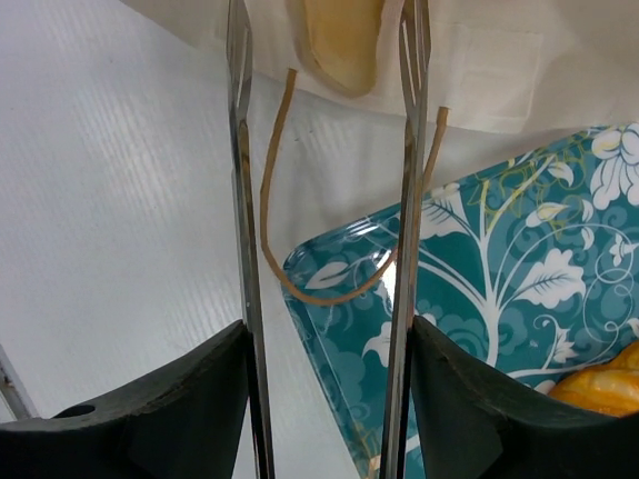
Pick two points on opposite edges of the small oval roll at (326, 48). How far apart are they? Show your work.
True size ~ 3.6 cm
Edge pixels: (296, 48), (376, 48)
Apparent size = 376 - 296 = 80 px
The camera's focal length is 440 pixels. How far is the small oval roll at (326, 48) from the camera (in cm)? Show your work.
Depth = focal length * true size / apparent size = 440 * 3.6 / 80 = 19.8 cm
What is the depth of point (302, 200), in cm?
23.4
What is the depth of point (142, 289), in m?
0.236
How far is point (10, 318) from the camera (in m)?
0.231
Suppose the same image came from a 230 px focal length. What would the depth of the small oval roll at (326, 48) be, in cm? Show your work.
Depth = focal length * true size / apparent size = 230 * 3.6 / 80 = 10.3 cm
